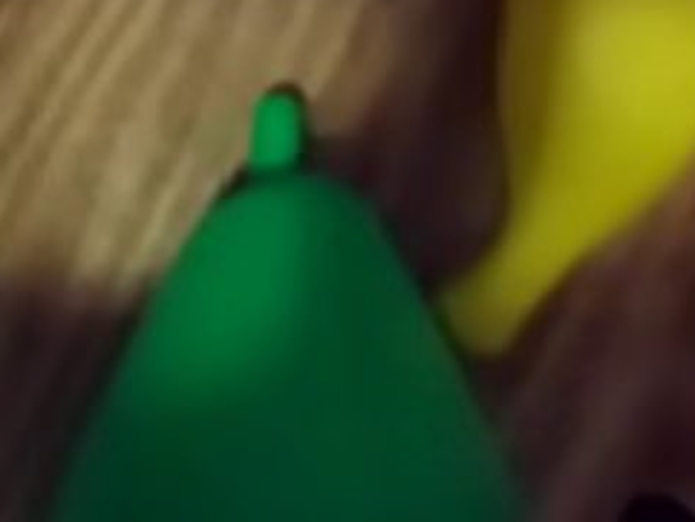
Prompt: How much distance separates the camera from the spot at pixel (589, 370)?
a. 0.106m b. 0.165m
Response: b

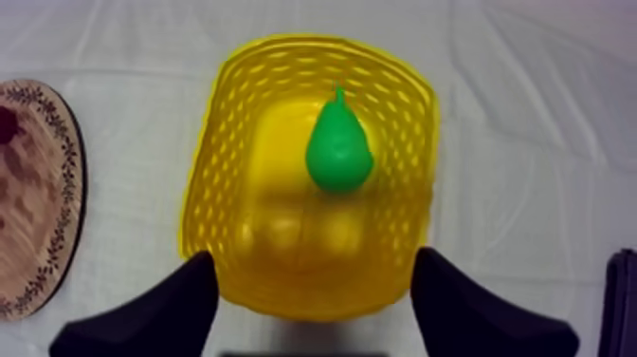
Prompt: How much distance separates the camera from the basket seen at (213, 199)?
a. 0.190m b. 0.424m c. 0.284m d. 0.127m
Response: c

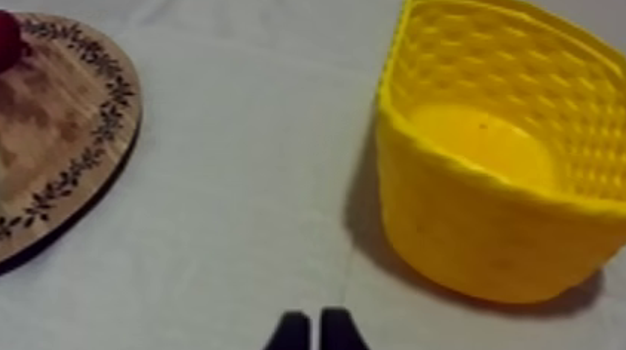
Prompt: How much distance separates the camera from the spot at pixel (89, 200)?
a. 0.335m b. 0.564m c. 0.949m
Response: a

